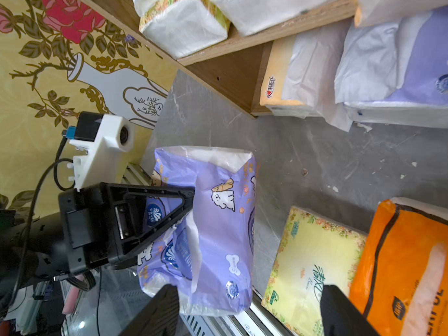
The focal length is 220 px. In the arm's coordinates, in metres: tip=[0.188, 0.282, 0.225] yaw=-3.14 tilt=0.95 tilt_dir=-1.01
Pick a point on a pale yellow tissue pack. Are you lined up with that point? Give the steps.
Pale yellow tissue pack: pixel (320, 250)
Going straight down, the gripper lands at: (345, 267)
Gap right in the picture ≈ -0.024 m
Gap up in the picture ≈ 0.014 m
Picture right, in the arm's axes = (cos(yaw), sin(yaw)) = (cos(-3.14), sin(-3.14)) = (-1.000, -0.002)
Picture up, in the arm's axes = (-sin(yaw), cos(yaw)) = (0.002, -1.000)
Move = gap right · picture right + gap up · picture up = -0.024 · (-1.000, -0.002) + 0.014 · (0.002, -1.000) = (0.024, -0.014) m
Goal = tip + move = (0.188, 0.282) + (0.024, -0.014) = (0.212, 0.268) m
Length of the move = √(0.024² + (-0.014)²) = 0.028 m
Lined up (within 0.02 m)? 0.028 ≥ 0.02, so no
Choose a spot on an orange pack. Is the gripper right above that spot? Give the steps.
Orange pack: pixel (439, 281)
Going straight down, the gripper lands at: (345, 267)
Gap right in the picture ≈ 0.071 m
Gap up in the picture ≈ -0.004 m
Picture right, in the arm's axes = (cos(yaw), sin(yaw)) = (cos(-3.14), sin(-3.14)) = (-1.000, -0.002)
Picture up, in the arm's axes = (-sin(yaw), cos(yaw)) = (0.002, -1.000)
Move = gap right · picture right + gap up · picture up = 0.071 · (-1.000, -0.002) + (-0.004) · (0.002, -1.000) = (-0.071, 0.004) m
Goal = tip + move = (0.188, 0.282) + (-0.071, 0.004) = (0.117, 0.286) m
Length of the move = √((-0.071)² + 0.004²) = 0.071 m
Lined up (within 0.02 m)? 0.071 ≥ 0.02, so no
